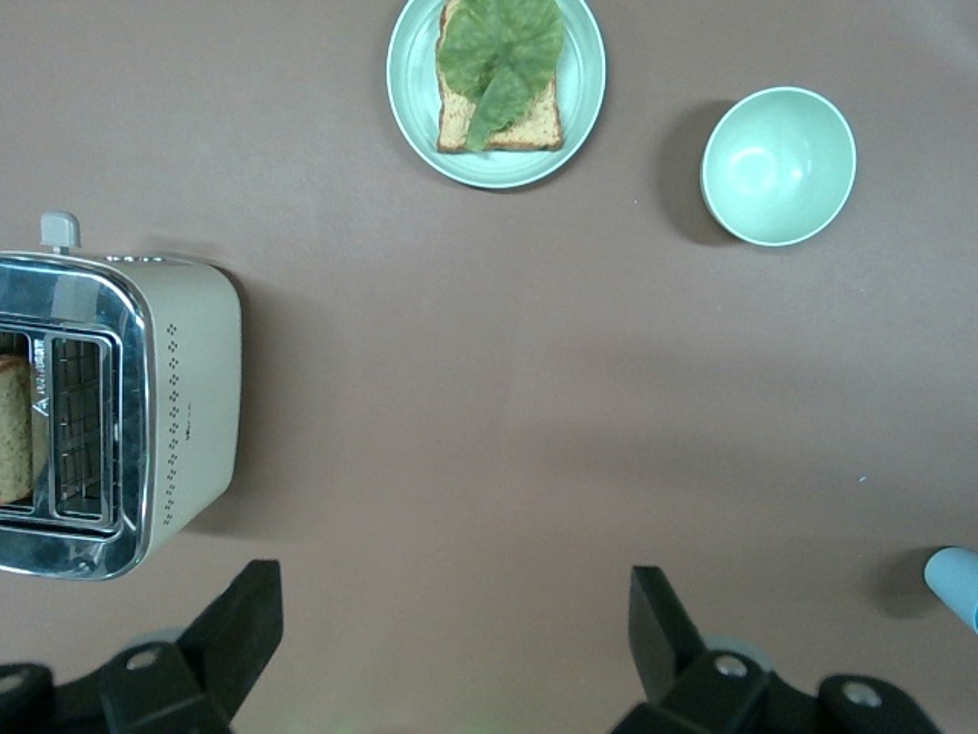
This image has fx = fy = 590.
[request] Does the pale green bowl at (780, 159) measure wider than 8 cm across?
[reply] yes
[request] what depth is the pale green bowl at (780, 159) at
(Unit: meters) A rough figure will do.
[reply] 0.56 m
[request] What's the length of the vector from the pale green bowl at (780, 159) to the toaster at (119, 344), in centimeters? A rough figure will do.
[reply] 59 cm
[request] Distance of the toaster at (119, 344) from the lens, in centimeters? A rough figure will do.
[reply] 43 cm
